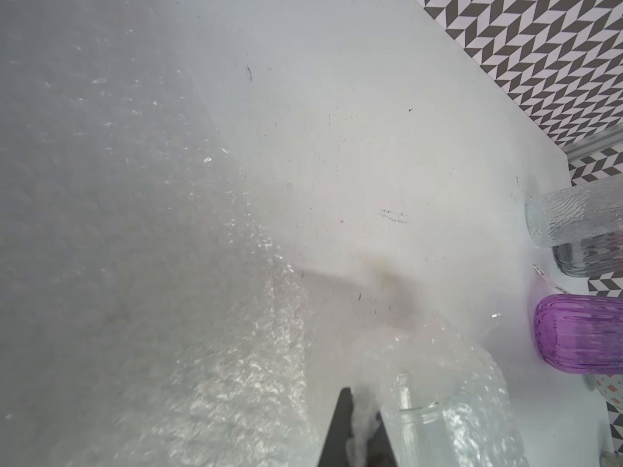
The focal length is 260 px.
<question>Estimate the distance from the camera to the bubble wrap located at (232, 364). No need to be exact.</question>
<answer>15 cm</answer>
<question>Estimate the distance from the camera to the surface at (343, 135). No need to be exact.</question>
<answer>24 cm</answer>
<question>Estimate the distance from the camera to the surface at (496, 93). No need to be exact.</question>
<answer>45 cm</answer>
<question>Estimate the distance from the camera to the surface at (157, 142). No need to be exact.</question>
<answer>15 cm</answer>
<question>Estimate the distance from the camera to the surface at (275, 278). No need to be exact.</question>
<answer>17 cm</answer>
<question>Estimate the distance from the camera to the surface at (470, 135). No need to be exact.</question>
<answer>36 cm</answer>
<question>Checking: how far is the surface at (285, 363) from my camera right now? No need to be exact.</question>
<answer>16 cm</answer>
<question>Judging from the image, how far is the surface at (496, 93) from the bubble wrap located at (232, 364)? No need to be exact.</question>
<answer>57 cm</answer>
